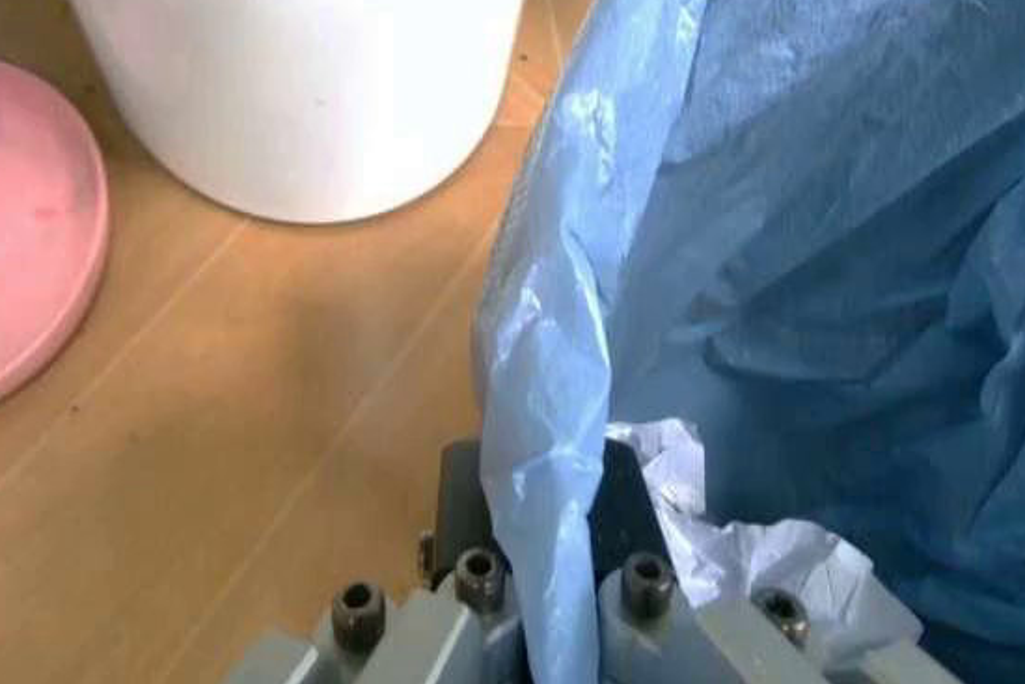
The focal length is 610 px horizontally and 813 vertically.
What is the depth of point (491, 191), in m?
0.51
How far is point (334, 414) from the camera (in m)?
0.43
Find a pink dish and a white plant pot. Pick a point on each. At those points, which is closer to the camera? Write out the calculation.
Pink dish: pixel (17, 239), depth: about 41.6 cm
White plant pot: pixel (302, 95), depth: about 37.6 cm
Compare the depths: 37.6 < 41.6
Answer: white plant pot
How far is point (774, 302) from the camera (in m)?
0.22
